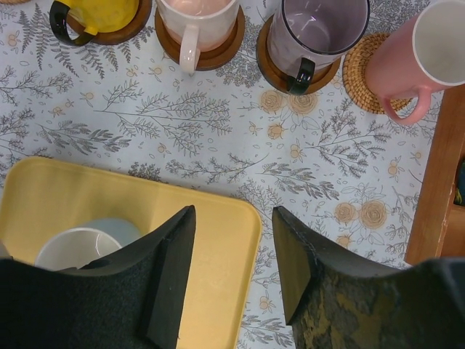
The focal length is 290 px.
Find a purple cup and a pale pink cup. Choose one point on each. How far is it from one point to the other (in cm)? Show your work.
Purple cup: pixel (312, 32), depth ≈ 35.2 cm
Pale pink cup: pixel (430, 62), depth ≈ 32.9 cm
Offset in the image plane ≈ 14.0 cm
Depth offset = 35.2 - 32.9 = 2.3 cm
Distance = √(offset in the image plane² + depth offset²) = √(14.0² + 2.3²) = 14.2 cm
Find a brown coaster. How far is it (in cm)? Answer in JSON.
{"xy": [212, 59], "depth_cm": 34.5}
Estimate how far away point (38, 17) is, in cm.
33.5
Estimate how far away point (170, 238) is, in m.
0.099
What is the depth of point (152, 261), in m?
0.080
